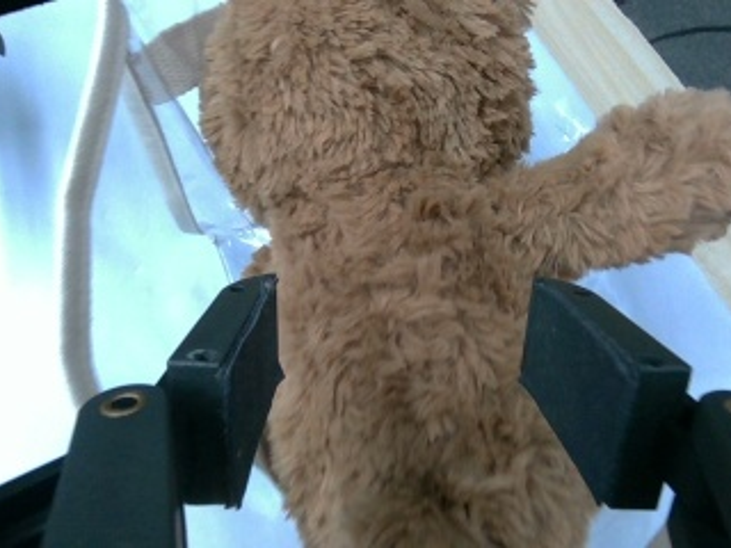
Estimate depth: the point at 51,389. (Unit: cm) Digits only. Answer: 31.8
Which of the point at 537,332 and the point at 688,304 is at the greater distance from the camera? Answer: point at 688,304
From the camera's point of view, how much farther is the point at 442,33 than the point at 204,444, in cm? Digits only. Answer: 10.3
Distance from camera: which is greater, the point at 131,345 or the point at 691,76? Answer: point at 691,76
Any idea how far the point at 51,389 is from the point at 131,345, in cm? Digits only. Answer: 5.8
